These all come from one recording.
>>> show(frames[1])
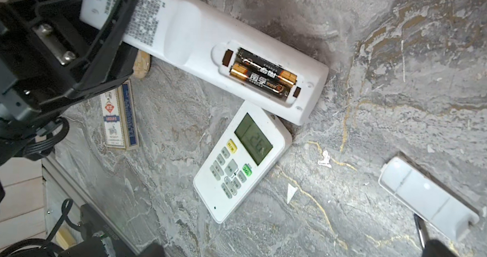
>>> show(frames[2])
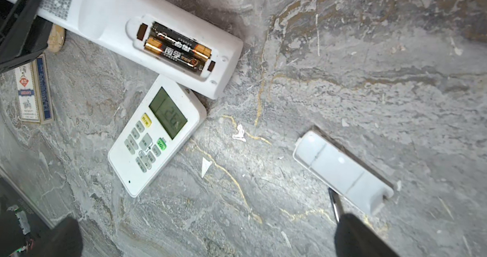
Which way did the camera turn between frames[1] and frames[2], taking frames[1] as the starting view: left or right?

right

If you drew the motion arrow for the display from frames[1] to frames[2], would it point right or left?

left

